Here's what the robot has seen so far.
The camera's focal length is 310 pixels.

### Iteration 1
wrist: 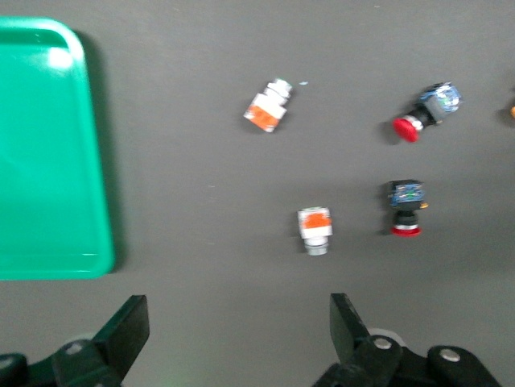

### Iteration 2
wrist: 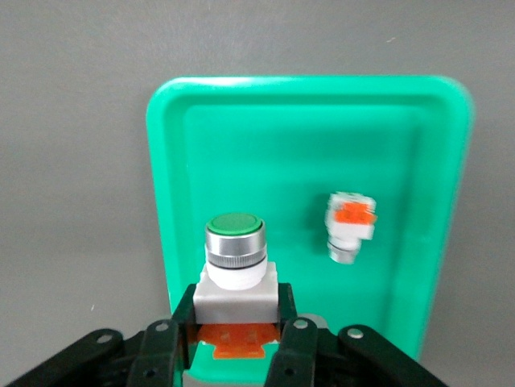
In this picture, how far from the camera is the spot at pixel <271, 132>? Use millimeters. 284
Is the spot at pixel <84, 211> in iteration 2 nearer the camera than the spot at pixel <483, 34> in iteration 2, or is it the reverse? spot at pixel <483, 34> in iteration 2
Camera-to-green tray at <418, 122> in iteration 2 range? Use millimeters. 273
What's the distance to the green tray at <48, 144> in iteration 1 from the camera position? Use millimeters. 412
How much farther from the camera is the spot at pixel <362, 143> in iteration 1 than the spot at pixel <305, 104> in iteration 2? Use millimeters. 151
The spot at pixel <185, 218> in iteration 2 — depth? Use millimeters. 307
